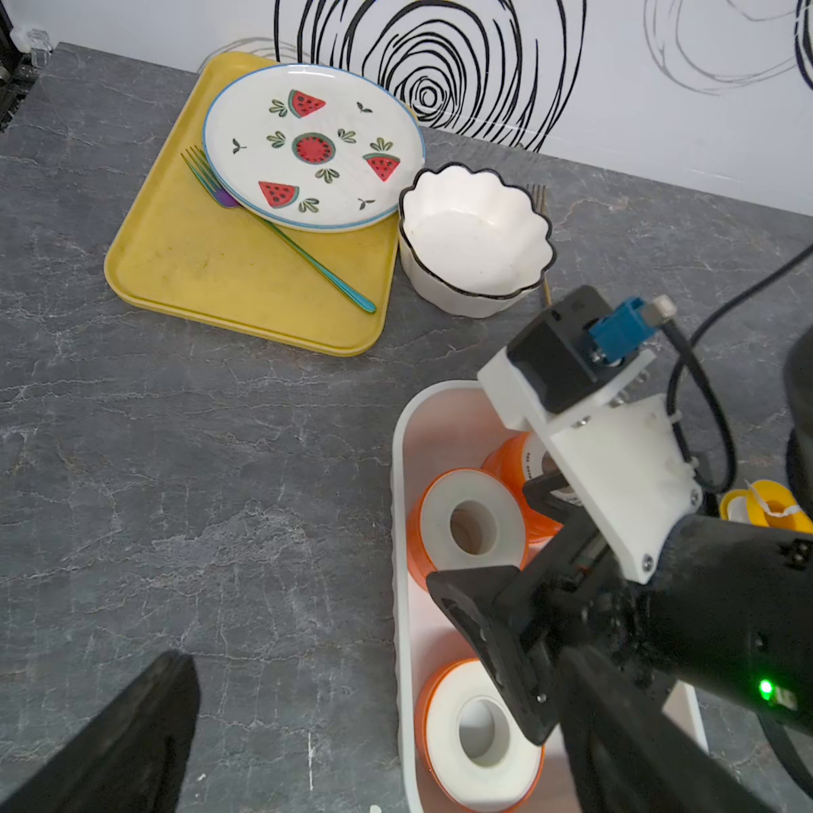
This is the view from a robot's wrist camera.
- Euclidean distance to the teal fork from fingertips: 43.8 cm
